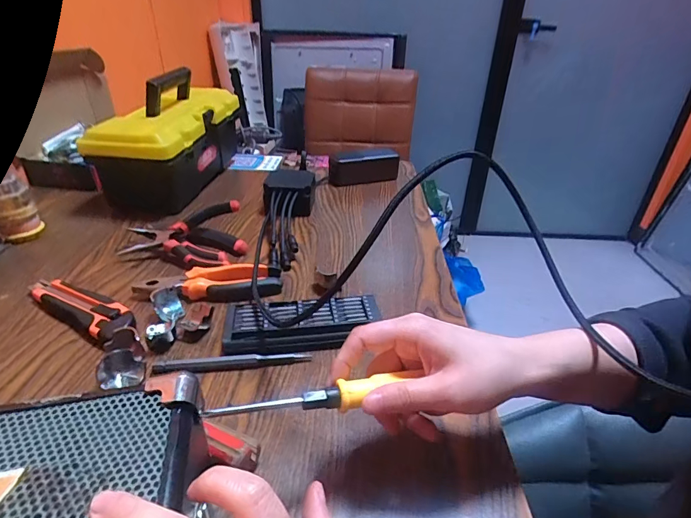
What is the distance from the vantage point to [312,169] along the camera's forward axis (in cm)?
84.0

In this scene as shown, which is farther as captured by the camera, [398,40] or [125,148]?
[398,40]

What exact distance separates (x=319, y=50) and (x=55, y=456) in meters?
1.331

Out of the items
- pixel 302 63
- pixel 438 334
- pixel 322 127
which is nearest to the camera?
pixel 438 334

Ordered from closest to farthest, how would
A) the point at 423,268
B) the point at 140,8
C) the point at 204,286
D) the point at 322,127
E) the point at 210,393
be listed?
the point at 210,393, the point at 204,286, the point at 423,268, the point at 140,8, the point at 322,127

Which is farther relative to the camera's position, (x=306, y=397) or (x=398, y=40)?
(x=398, y=40)

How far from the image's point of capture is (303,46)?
4.225 ft

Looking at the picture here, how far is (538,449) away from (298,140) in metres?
1.733

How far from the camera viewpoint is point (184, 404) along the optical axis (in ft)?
0.713

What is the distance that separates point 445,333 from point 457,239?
1.731m

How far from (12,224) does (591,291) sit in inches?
76.69

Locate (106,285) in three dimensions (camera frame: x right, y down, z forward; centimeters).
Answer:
(-27.7, 3.0, 46.6)

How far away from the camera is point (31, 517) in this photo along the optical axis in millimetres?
168

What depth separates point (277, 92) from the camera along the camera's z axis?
1.717 m

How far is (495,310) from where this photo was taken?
1.435m

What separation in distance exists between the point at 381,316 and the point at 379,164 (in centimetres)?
40.1

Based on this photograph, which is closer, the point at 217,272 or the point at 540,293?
the point at 217,272

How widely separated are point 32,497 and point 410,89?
1362 mm

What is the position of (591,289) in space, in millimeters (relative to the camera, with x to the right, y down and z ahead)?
(1073, 133, 1754)

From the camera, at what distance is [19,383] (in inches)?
13.44

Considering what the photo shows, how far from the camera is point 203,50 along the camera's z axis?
2.366 m

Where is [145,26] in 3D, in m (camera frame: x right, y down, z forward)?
(-0.591, -0.686, 1.188)

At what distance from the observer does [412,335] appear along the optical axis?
10.25 inches
